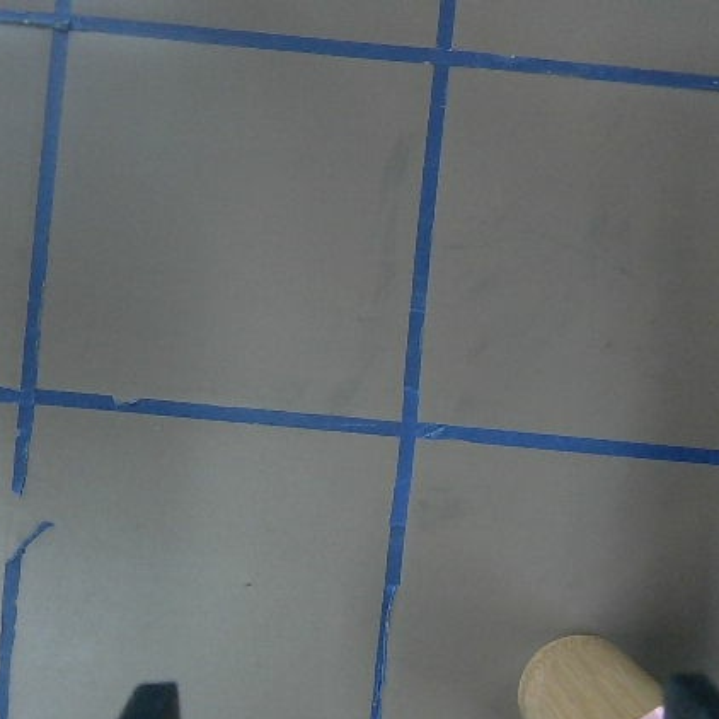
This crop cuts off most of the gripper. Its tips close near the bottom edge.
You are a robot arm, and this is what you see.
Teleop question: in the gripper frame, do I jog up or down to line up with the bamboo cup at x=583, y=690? down
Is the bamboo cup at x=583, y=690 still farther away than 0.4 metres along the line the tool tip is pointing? no
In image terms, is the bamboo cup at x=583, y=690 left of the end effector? no
